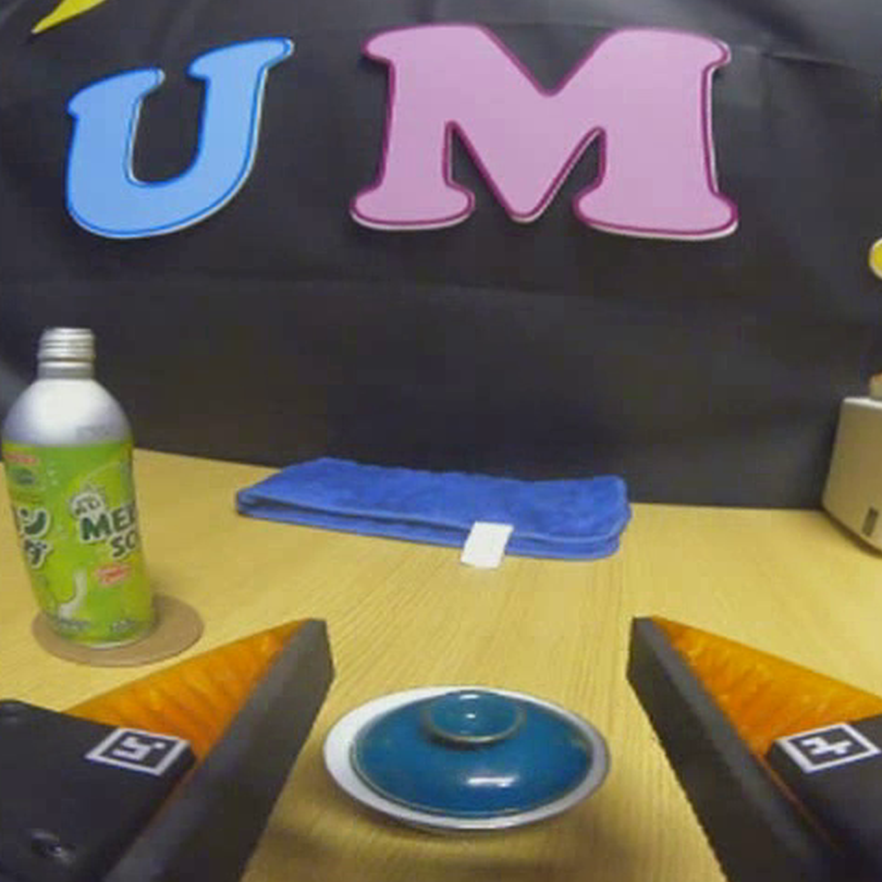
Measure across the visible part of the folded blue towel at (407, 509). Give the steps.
Physical span ≈ 34.1 cm
Edges: (237, 499), (627, 523)
Span in pixels = √((627 - 237)² + (523 - 499)²) = 391 px
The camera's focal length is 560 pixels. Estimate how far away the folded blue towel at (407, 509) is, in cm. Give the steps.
Distance from the camera = focal length × physical span / span in pixels = 560 × 34.1 / 391 = 48.8 cm
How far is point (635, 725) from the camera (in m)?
0.202
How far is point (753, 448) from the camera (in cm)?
53.5
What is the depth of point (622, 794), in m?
0.156
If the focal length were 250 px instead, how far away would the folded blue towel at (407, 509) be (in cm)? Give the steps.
Distance from the camera = focal length × physical span / span in pixels = 250 × 34.1 / 391 = 21.8 cm
